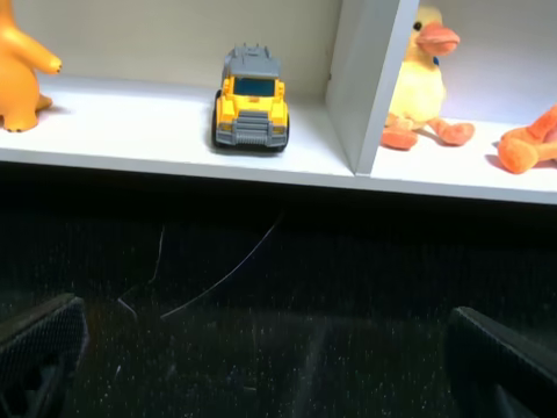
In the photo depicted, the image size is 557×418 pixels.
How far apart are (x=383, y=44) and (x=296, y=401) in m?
0.244

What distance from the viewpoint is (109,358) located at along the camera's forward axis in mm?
240

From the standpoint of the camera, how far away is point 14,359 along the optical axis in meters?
0.068

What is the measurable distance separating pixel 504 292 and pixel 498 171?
0.107 meters

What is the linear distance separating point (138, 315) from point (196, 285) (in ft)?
0.174

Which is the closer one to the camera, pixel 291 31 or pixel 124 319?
pixel 124 319

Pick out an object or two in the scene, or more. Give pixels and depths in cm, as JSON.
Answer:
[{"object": "yellow duck", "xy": [418, 81], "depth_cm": 35.4}]

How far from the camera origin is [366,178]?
0.986 feet

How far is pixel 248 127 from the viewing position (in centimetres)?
28.3

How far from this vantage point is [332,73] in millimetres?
409

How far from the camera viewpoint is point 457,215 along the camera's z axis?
1.470ft

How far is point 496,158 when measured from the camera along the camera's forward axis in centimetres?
35.8

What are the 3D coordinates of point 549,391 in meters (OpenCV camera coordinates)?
(0.046, 0.031, 0.068)

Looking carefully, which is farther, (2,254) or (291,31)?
(291,31)

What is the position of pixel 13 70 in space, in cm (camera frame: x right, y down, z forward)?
(-20.7, -10.9, 27.5)

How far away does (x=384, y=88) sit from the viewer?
0.892 ft

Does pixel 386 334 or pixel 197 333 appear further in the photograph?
pixel 386 334

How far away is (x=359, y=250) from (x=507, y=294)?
130mm
